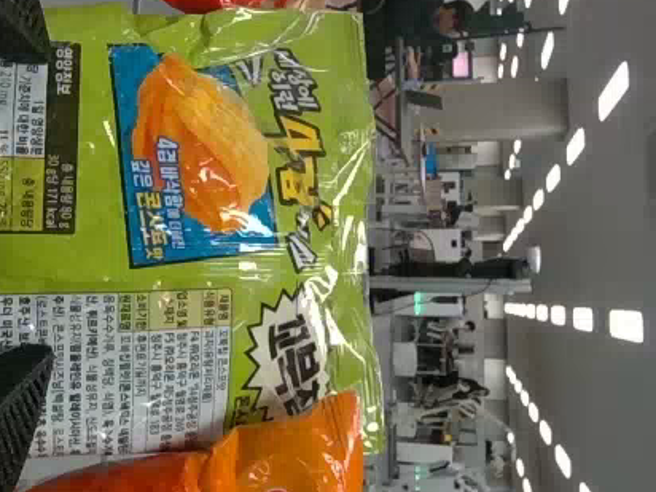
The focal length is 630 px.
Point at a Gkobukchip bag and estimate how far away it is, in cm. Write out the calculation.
Pixel: (139, 204)
Endpoints: (80, 8), (80, 452)
Span in pixels = 452 - 8 = 444 px
Actual span ~ 13.8 cm
Depth = focal length * actual span / span in pixels = 630 * 13.8 / 444 = 19.6 cm
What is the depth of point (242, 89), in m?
0.210
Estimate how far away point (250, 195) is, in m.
0.206
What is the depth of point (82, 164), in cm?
18.5
